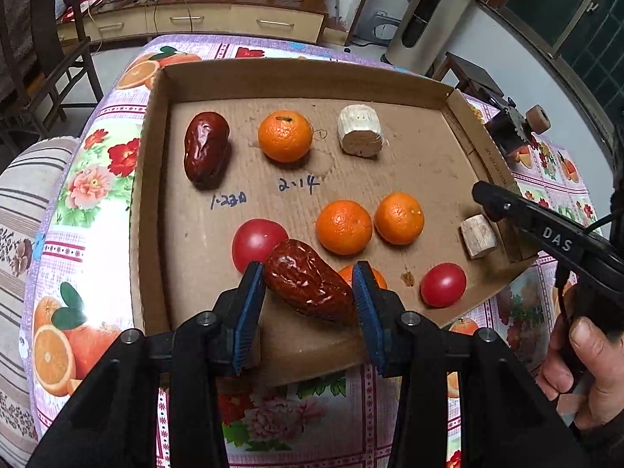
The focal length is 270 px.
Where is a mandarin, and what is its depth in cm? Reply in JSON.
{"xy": [285, 136], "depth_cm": 16.2}
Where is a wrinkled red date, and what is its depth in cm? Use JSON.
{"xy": [308, 284], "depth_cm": 10.3}
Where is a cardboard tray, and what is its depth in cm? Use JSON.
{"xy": [407, 172], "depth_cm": 21.1}
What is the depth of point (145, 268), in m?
0.106
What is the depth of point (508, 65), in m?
1.115
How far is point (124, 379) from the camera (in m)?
0.043
